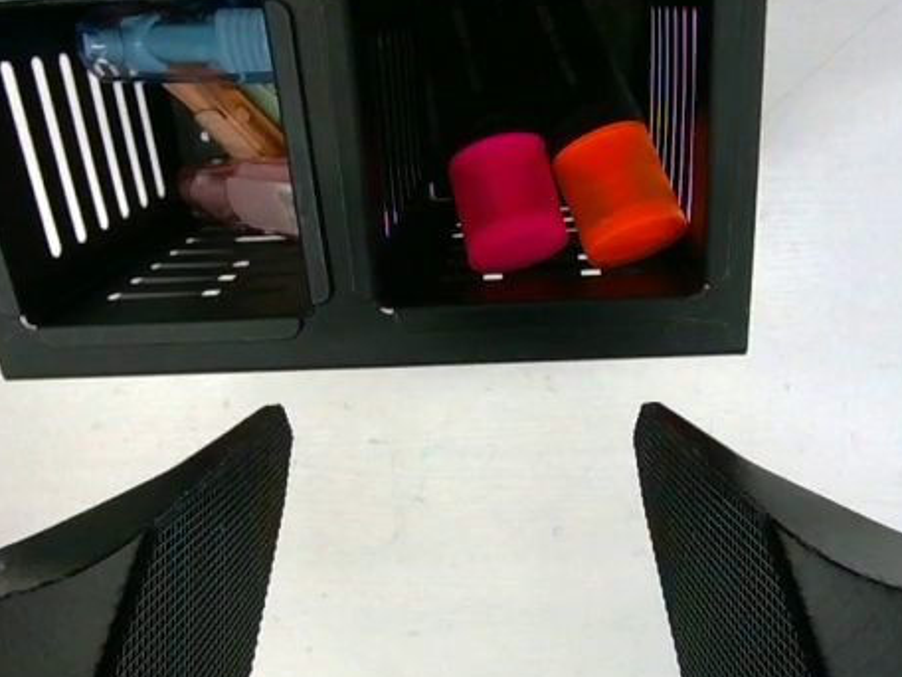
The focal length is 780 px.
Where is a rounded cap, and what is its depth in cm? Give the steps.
Pixel: (628, 216)
Edge pixels: (590, 133), (645, 256)
Size in the image = √((645 − 590)² + (256 − 133)²) = 135 px
Real size ≈ 3.6 cm
Distance from the camera = focal length × real size / size in the image = 780 × 3.6 / 135 = 20.8 cm
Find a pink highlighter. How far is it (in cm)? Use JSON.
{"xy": [505, 196], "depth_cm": 19.6}
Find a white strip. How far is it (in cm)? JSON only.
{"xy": [4, 68], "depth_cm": 18.9}
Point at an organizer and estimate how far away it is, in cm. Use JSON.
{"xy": [95, 272], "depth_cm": 22.4}
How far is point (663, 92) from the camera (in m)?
0.221
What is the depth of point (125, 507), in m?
0.093
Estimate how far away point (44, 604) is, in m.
0.062
